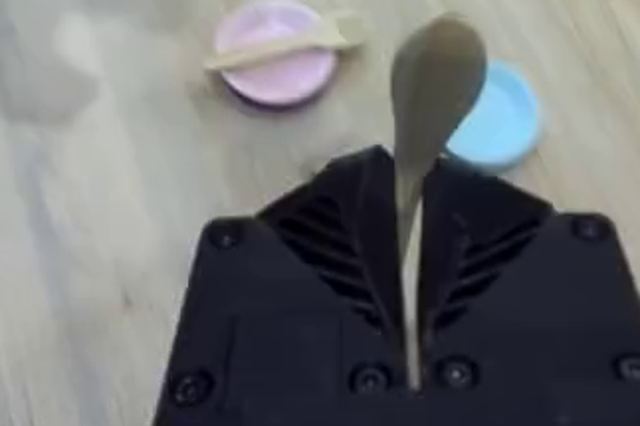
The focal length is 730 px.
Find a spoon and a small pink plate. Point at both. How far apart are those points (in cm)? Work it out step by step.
Spoon: pixel (339, 32), depth ≈ 50.5 cm
Small pink plate: pixel (282, 82), depth ≈ 48.6 cm
Difference across the image ≈ 5.1 cm
Depth difference = 50.5 - 48.6 = 1.9 cm
Straight-line distance = sqrt(difference across the image^2 + depth difference^2) = sqrt(5.1^2 + 1.9^2) = 5.4 cm
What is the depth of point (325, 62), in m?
0.493
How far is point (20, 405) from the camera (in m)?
0.391
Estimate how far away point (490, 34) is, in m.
0.534
